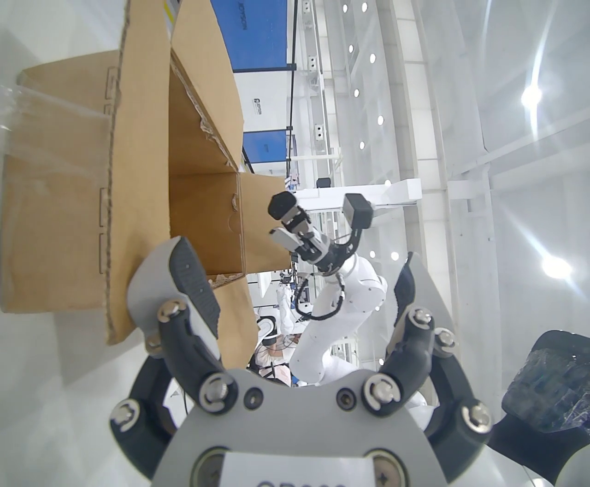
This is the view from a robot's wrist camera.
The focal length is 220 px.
depth reading for the point at (499, 125): 3.4m
depth reading for the point at (525, 194): 3.3m
depth reading for the point at (182, 56): 0.2m
depth reading for the point at (453, 263): 4.7m
depth reading for the point at (230, 21): 2.0m
